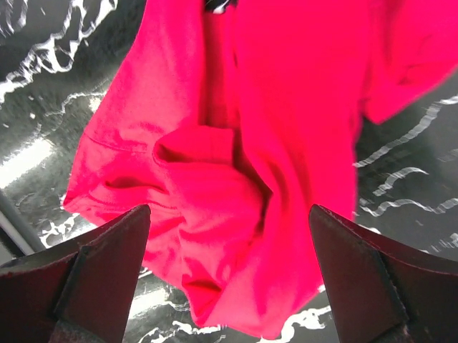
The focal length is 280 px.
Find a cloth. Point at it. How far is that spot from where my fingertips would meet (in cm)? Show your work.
Where the fingertips would meet: pixel (228, 211), depth ≈ 14.9 cm
Cloth: pixel (225, 126), depth ≈ 20.5 cm
Ahead = object depth - fingertip depth = 20.5 - 14.9 = 5.6 cm
Right of the fingertips ≈ -0.3 cm
Down from the fingertips ≈ -5.4 cm
Straight-line distance = sqrt(ahead^2 + right^2 + down^2) = sqrt(5.6^2 + (-0.3)^2 + (-5.4)^2) = 7.8 cm
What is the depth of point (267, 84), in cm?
18.0
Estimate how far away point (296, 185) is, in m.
0.197
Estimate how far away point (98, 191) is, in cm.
22.9
